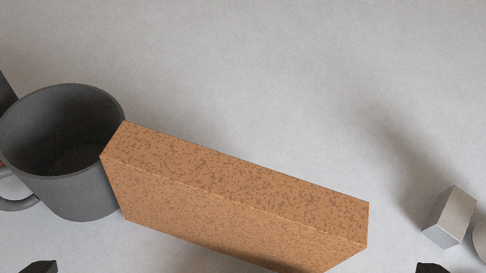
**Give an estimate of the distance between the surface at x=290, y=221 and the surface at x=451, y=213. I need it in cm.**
24.8 centimetres

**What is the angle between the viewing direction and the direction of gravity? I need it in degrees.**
35°

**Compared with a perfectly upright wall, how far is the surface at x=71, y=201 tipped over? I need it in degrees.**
1°

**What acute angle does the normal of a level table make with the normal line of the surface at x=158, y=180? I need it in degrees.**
89°

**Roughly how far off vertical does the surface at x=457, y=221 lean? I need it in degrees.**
90°

